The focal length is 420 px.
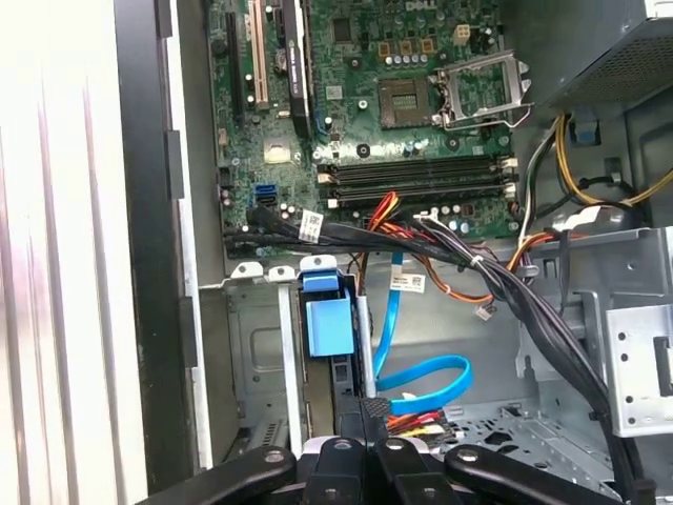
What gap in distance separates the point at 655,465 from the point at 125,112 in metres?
0.318

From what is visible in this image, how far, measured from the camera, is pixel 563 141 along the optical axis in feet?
1.077

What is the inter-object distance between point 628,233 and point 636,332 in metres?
0.054

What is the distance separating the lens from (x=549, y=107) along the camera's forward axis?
31.9 centimetres

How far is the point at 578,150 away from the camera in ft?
1.180

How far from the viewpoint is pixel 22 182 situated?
0.355m

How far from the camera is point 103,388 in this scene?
0.349 meters

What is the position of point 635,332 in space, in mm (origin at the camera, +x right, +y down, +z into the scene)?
(145, 36, 198)

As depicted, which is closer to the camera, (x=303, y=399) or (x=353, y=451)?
(x=353, y=451)

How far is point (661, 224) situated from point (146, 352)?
0.384m

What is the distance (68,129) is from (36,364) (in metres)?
0.203

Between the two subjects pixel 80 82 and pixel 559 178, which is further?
pixel 80 82

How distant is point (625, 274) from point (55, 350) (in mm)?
423

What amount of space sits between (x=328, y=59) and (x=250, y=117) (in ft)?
0.269

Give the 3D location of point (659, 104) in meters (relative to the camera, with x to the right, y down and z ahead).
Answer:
(0.259, -0.121, 0.328)

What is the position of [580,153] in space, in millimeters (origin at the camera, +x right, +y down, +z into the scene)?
(215, -90, 360)

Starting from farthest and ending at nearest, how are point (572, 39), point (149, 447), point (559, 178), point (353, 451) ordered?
point (559, 178), point (572, 39), point (149, 447), point (353, 451)

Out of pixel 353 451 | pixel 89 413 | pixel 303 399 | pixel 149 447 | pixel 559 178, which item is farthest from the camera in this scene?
pixel 89 413

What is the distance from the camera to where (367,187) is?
0.336m

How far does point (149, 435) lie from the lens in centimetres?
17.8

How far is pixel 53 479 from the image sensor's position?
0.347 meters

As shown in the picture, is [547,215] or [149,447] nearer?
[149,447]

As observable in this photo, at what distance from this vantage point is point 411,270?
1.142 ft
